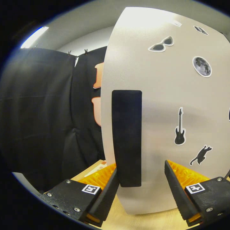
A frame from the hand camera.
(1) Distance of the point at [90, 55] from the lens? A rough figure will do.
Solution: 95 centimetres
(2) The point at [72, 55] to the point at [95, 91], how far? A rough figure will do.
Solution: 70 centimetres
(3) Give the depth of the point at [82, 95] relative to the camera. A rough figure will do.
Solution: 96 centimetres
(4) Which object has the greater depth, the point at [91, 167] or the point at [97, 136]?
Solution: the point at [97, 136]
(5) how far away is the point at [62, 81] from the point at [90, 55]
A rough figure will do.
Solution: 43 centimetres
